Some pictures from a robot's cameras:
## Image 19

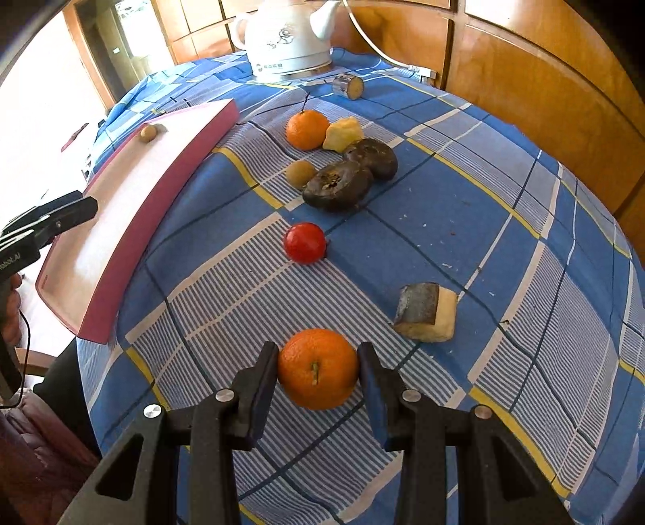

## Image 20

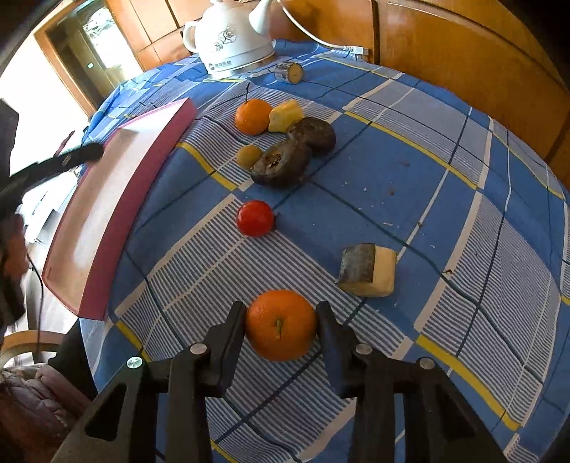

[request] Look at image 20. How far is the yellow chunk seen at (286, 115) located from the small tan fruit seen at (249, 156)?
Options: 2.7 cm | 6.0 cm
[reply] 6.0 cm
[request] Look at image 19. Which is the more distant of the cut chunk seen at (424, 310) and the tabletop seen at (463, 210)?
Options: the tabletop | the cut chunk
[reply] the tabletop
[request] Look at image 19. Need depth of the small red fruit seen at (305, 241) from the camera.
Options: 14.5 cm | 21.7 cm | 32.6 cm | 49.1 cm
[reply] 14.5 cm
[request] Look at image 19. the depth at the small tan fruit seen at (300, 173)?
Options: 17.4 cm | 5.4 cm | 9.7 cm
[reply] 17.4 cm
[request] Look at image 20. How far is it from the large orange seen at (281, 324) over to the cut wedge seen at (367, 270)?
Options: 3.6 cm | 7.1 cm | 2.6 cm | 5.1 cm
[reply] 5.1 cm
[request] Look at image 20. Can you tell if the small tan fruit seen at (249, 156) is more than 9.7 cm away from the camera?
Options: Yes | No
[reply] Yes
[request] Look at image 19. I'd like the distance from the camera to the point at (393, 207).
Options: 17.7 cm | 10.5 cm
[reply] 17.7 cm
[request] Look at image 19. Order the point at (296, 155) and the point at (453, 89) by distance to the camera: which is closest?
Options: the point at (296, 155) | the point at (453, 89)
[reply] the point at (296, 155)
